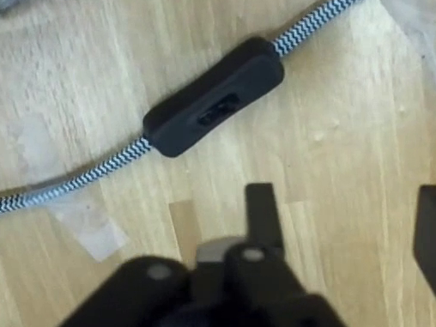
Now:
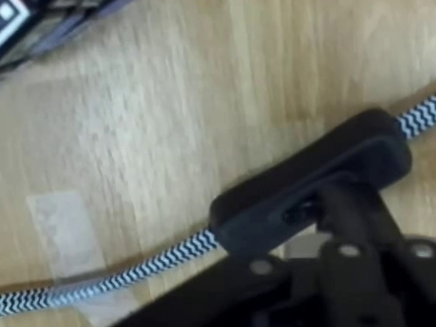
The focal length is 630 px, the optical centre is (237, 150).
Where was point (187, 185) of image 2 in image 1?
[123, 104]
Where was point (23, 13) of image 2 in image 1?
out of view
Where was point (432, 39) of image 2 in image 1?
out of view
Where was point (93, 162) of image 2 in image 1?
[50, 92]
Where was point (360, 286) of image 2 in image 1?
on the gripper
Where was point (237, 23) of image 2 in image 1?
out of view
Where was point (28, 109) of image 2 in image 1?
out of view
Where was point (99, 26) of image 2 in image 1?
out of view
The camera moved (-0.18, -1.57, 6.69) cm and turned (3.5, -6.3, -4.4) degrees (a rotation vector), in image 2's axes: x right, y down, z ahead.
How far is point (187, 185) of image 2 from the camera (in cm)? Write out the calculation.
In image 1: (123, 104)
Lens distortion: small
With the camera's turn undone = (123, 104) rotated by (-3.5, 6.3, 4.4) degrees = (196, 137)
Shift in y = 137 − 185 = -48 px
Pixels from centre = 137 − 150 = -13 px
Depth = (focal length × move down − pixels from centre × move ahead) ÷ shift = (630 × (-1.57) − (-13) × 6.69) ÷ (-48) = (-989.1 − (-86.97)) ÷ (-48) = -902.13 ÷ (-48) = 18.8 cm
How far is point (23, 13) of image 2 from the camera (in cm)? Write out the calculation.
In image 1: out of view, so can't triangulate
Depth by eye ≈ 12.4 cm
